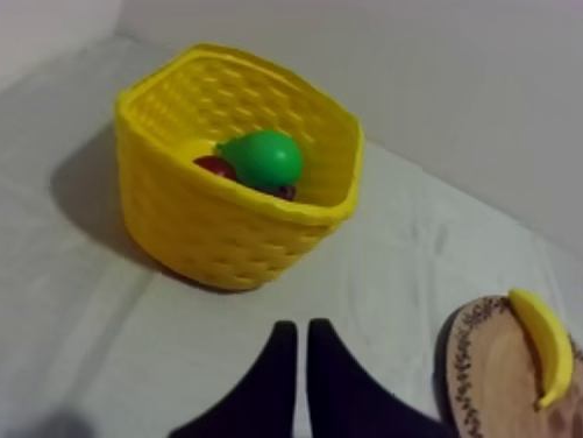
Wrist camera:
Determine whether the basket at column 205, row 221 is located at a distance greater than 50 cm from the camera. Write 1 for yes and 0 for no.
0
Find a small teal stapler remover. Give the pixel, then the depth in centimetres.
Not in the image
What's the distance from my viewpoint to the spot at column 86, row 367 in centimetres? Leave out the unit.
25.6
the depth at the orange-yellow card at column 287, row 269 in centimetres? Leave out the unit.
Orange-yellow card not visible
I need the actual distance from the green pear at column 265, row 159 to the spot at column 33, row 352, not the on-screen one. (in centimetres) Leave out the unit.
25.6
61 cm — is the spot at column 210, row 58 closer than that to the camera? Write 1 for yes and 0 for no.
1
